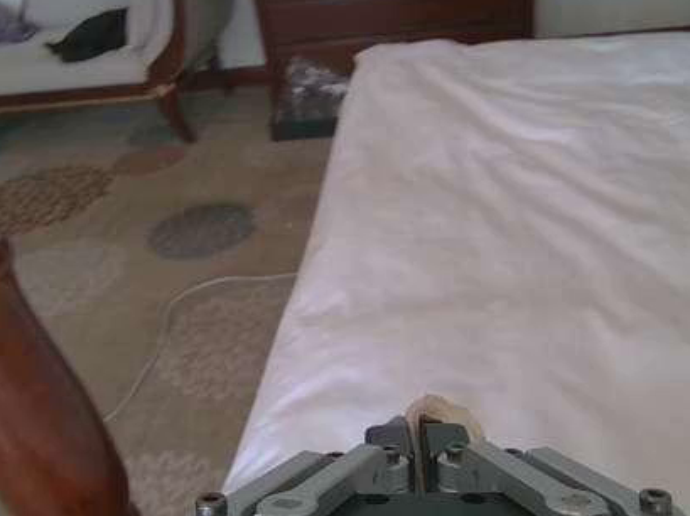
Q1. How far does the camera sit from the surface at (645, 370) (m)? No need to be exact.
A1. 0.55 meters

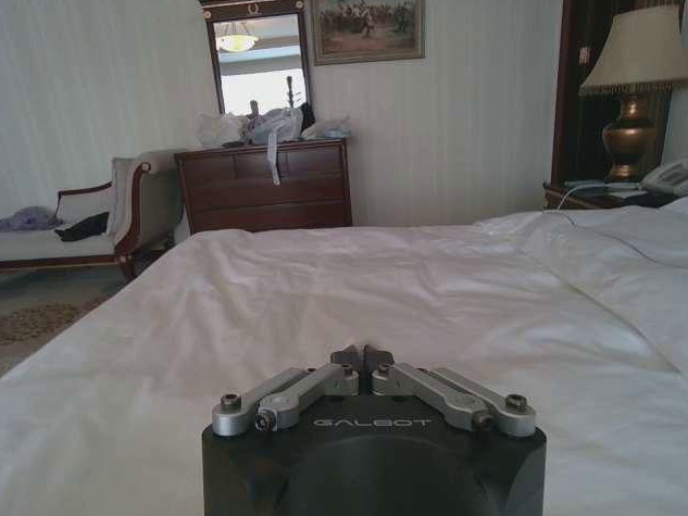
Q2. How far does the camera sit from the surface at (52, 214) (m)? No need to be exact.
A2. 3.46 meters

